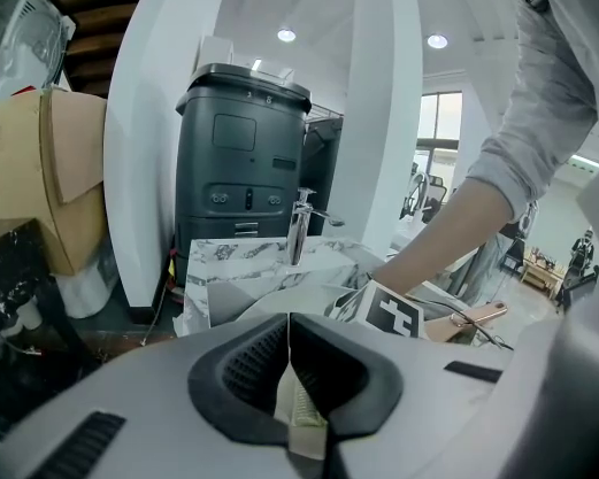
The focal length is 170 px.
[request] How far apart are the dark bin at (243, 167) and the chrome tap at (299, 230) in real space, point to point in cm? No need to be exact.
[reply] 42
[request] Which of the dark bin at (243, 167) and the chrome tap at (299, 230) is at the greater distance from the camera?
[reply] dark bin
[request] Which sits further from the lens, point (190, 191) or point (327, 98)?
[reply] point (327, 98)
[request] Identify the one closer to the camera: point (354, 242) or point (309, 126).
[reply] point (354, 242)
[request] How far off is point (214, 131) from whoever took this picture in cm? No need to be exact.
[reply] 52
[request] What distance is point (335, 99) from the camera at in cm? No need to be exact.
[reply] 422
